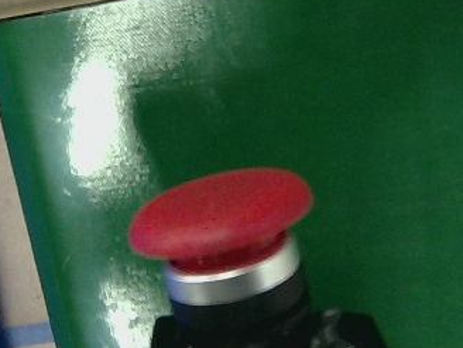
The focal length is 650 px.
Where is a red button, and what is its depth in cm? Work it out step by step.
Position in the image: (226, 218)
Opposite edges: (131, 236), (310, 206)
Size in the image = √((310 - 131)² + (236 - 206)²) = 181 px
Actual size ≈ 4.4 cm
Depth = focal length · actual size / size in the image = 650 · 4.4 / 181 = 15.8 cm
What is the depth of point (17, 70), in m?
0.20
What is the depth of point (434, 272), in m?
0.21
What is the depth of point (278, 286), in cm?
14.3
